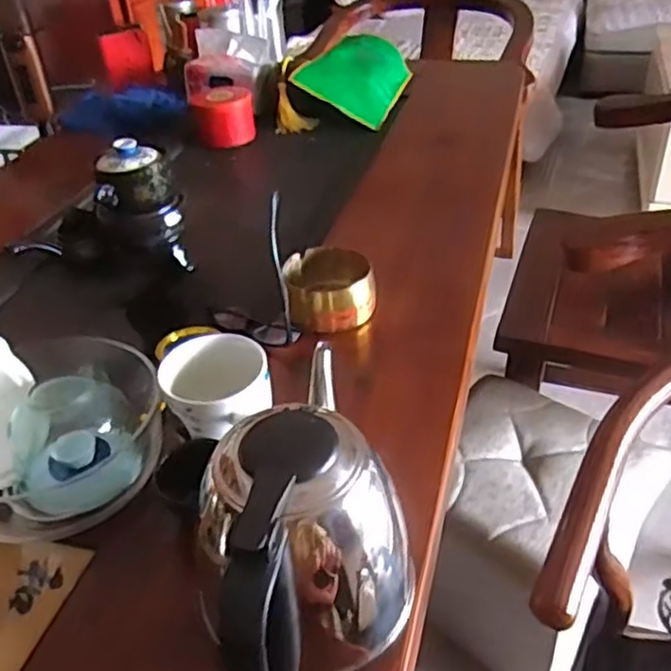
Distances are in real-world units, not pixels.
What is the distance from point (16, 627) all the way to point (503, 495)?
680 millimetres

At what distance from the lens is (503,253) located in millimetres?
2078

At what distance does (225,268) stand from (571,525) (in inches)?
20.77

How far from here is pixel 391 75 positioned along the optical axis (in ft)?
4.255

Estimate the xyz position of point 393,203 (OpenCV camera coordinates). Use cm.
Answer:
(7.9, -18.0, 92.6)

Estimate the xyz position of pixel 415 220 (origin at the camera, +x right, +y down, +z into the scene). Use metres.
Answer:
(0.104, -0.149, 0.882)

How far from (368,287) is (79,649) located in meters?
0.401

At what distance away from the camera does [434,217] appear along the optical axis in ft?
2.911

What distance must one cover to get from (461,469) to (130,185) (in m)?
0.606

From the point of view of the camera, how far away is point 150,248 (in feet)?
2.620

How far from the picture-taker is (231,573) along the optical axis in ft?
1.059

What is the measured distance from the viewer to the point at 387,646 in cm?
40.3

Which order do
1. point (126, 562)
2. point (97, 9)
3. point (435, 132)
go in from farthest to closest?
point (97, 9)
point (435, 132)
point (126, 562)

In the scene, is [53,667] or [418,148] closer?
[53,667]

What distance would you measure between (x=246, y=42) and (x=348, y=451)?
111.3cm

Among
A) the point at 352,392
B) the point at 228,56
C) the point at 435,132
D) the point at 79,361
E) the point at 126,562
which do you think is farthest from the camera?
the point at 228,56

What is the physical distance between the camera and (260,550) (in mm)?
318

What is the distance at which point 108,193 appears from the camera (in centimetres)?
74.9

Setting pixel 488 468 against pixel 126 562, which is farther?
pixel 488 468

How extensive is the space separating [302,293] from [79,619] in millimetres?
354

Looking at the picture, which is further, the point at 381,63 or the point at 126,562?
the point at 381,63

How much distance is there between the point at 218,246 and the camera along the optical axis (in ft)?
2.839

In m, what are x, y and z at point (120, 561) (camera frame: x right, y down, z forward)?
(-0.153, 0.162, 0.487)
